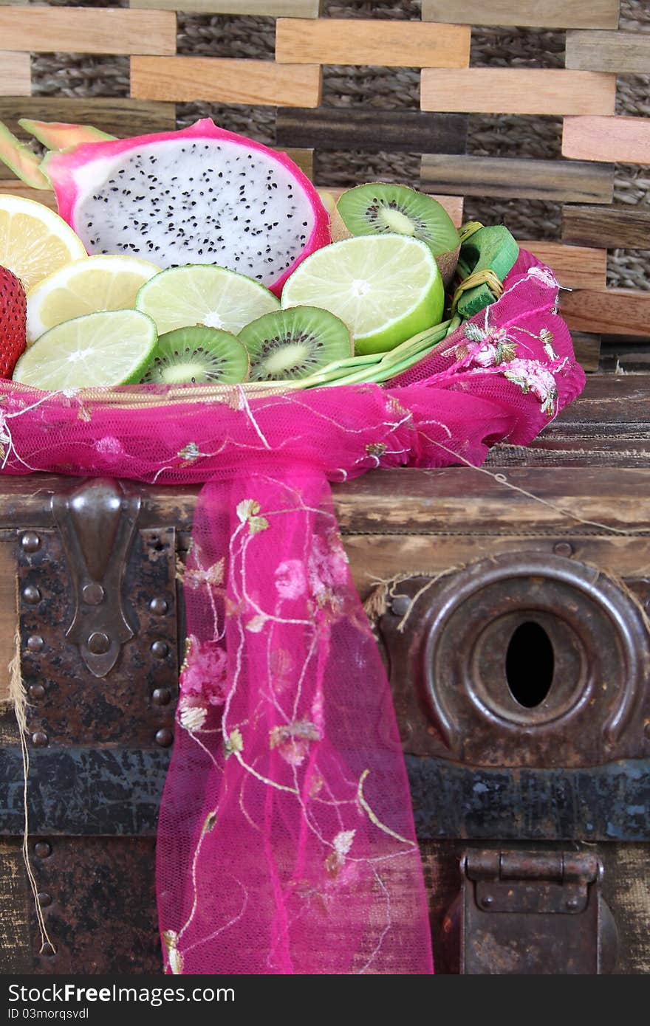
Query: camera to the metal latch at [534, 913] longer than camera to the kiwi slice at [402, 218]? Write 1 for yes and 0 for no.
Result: 0
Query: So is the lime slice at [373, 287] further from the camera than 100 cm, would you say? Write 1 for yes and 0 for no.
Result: 0
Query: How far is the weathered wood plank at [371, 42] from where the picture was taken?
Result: I'd estimate 77.3 cm.
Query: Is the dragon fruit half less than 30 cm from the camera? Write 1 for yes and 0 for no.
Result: 0
